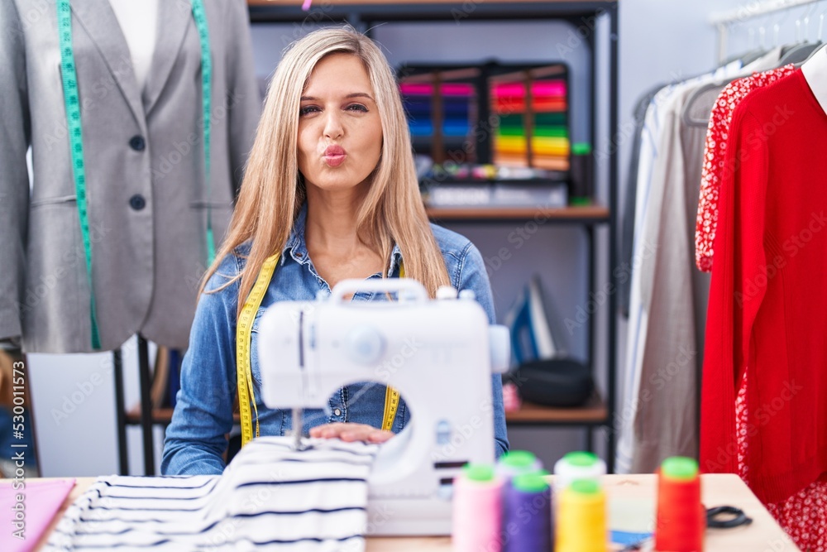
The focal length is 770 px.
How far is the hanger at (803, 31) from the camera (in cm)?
169.4
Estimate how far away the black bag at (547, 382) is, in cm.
239.6
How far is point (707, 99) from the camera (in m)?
1.799
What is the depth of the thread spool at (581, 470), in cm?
90.1
